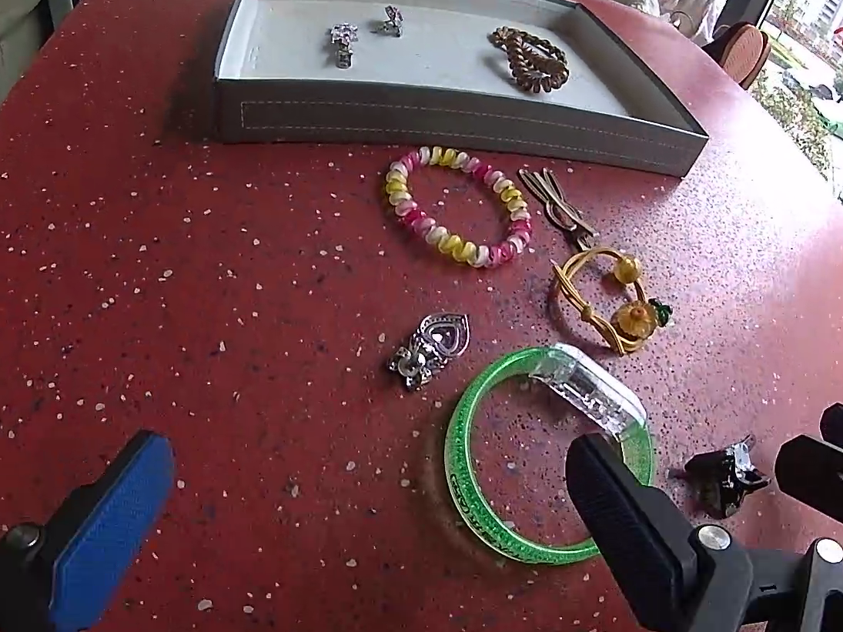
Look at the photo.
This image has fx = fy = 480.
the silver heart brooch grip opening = 16 millimetres
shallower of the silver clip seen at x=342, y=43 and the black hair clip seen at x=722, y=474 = the black hair clip
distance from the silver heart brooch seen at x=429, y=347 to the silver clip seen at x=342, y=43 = 213 millimetres
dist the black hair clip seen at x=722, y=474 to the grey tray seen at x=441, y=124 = 200 millimetres
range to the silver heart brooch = 160 millimetres
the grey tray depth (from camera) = 219 millimetres
